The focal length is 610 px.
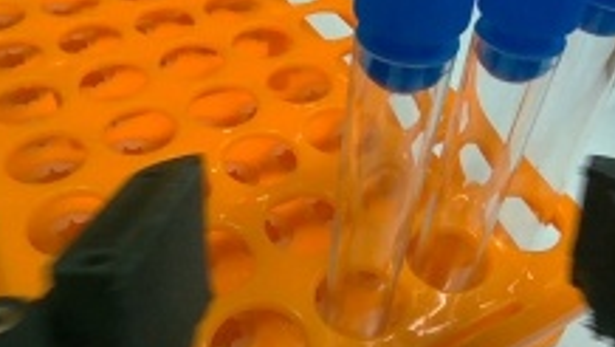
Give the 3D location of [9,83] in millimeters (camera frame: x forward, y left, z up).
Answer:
(167, 79, 24)

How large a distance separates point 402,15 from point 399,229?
1.66 inches

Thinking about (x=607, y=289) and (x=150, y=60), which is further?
(x=150, y=60)

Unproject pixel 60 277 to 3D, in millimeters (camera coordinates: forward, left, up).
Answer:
(66, 26, -11)

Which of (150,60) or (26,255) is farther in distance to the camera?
(150,60)

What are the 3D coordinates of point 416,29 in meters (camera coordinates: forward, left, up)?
(0.075, -0.013, 0.018)

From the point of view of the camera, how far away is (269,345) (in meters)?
0.12

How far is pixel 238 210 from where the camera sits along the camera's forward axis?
5.50 inches

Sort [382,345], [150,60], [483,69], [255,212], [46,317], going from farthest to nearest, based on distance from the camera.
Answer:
[150,60]
[255,212]
[382,345]
[483,69]
[46,317]

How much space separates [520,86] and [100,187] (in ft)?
0.31

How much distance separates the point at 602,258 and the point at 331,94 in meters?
0.10

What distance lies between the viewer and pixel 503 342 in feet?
0.40

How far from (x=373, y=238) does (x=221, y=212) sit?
4.6 centimetres

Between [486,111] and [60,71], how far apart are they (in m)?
0.12

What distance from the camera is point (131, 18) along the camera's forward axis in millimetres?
192

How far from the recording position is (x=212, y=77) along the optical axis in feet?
0.57

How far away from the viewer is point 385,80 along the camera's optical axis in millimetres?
83

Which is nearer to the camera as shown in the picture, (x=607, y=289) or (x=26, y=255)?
(x=607, y=289)

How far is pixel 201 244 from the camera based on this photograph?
0.09m

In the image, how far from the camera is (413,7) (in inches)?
2.85

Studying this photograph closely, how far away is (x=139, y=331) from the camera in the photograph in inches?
2.75

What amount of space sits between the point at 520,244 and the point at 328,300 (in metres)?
0.05

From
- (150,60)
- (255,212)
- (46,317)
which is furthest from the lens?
(150,60)
